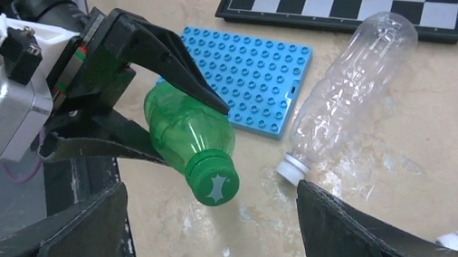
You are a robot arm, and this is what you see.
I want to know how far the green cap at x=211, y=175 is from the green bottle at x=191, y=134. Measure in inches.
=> I'd say 1.6 in.
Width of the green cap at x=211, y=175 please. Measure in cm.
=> Around 2.9 cm, I'd say.
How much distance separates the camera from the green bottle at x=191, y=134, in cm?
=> That's 24.0 cm.
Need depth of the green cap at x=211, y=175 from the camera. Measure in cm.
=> It's 21.0 cm away.
